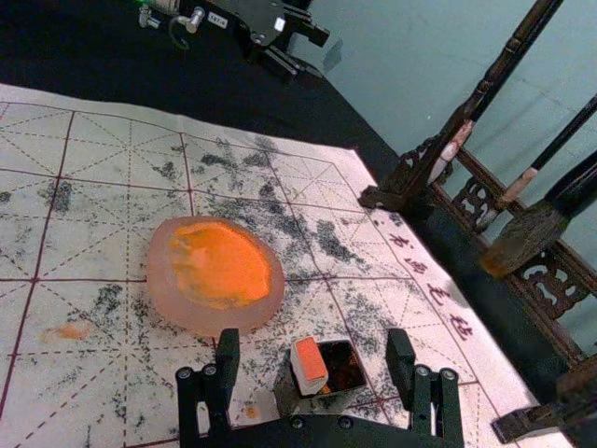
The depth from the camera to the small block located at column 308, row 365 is 6.0 inches.
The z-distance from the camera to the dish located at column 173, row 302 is 8.6 inches.
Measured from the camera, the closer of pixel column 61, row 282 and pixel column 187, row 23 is pixel column 61, row 282.
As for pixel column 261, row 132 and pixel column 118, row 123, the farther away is pixel column 261, row 132.
